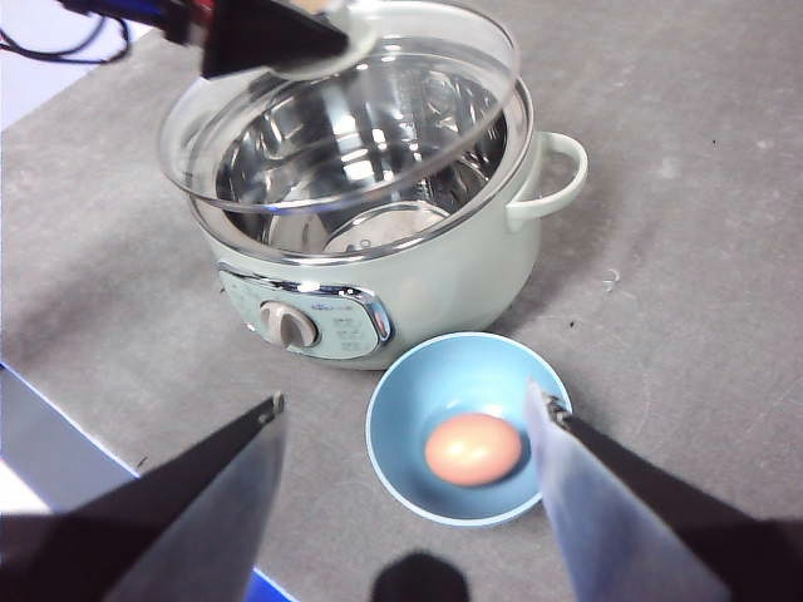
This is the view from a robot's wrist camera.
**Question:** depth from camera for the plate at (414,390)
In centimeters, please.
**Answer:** 37.3

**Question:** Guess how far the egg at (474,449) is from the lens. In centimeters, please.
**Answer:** 33.6

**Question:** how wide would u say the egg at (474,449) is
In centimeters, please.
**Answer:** 5.9

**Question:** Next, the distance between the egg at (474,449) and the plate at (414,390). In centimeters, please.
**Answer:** 5.9

